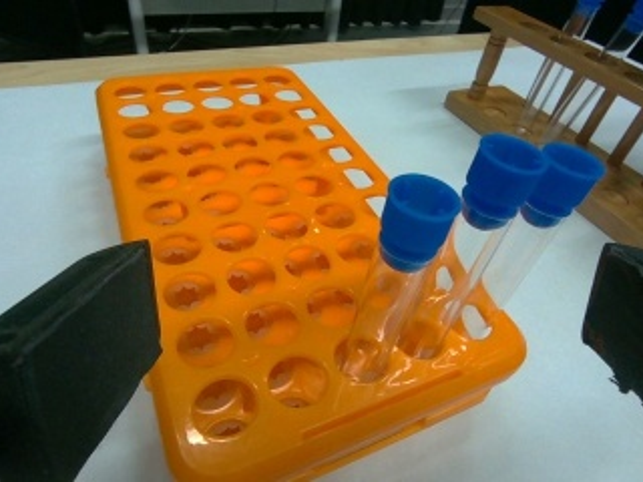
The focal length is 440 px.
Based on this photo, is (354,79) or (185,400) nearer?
(185,400)

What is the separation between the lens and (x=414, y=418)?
136mm

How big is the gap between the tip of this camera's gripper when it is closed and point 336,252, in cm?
6.3

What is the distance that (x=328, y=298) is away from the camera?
16.2 cm

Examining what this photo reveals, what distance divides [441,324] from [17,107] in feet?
1.10

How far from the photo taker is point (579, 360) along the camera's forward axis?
0.689 feet

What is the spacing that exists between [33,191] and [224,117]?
120 mm

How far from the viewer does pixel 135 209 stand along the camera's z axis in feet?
0.60

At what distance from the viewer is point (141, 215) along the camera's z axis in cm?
17.9

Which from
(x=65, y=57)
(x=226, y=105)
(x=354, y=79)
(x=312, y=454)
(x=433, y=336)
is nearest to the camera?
(x=312, y=454)

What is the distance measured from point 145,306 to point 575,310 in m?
0.23

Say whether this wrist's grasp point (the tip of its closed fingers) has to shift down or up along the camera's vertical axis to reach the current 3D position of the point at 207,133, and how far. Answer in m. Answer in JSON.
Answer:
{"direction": "up", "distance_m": 0.064}

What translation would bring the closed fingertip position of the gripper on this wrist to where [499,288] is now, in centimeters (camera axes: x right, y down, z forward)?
(4.6, 0.8, 2.6)

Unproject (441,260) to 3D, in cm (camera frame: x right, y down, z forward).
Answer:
(3.4, 0.5, 12.5)

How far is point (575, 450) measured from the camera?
177mm

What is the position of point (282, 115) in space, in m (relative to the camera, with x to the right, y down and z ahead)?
(-0.022, -0.072, 0.252)

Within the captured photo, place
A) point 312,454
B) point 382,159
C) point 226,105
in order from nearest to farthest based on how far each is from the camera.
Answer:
point 312,454 < point 226,105 < point 382,159

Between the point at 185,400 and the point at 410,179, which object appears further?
the point at 185,400

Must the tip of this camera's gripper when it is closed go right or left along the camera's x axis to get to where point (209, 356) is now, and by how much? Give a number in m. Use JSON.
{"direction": "left", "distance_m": 0.047}

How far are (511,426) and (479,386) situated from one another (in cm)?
5.6

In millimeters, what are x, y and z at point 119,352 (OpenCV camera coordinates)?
(-33, 18, 72)

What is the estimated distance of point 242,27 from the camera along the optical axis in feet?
6.98

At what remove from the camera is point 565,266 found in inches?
10.21

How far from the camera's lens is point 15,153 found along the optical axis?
277mm

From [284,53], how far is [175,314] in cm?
42.2

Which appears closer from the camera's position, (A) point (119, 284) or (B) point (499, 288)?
(A) point (119, 284)

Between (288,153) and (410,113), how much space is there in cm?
19.3
